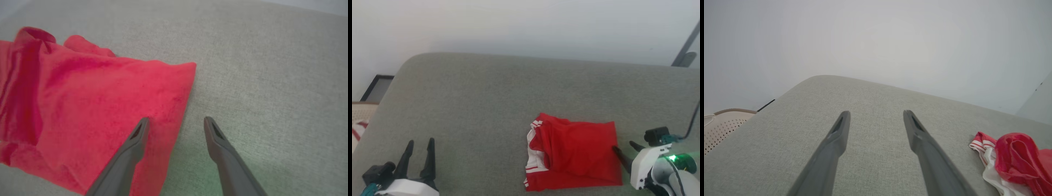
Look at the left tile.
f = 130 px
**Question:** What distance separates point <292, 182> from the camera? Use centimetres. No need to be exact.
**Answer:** The camera is 11 centimetres from point <292, 182>.

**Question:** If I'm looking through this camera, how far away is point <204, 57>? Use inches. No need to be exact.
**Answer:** I'd estimate 7 inches.

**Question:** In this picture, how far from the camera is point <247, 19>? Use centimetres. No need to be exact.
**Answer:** Estimated at 21 centimetres.

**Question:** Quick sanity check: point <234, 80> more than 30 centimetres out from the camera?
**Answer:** no

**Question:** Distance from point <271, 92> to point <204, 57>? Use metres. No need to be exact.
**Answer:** Somewhere around 0.09 metres.

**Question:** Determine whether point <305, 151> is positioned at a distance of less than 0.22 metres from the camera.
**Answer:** yes

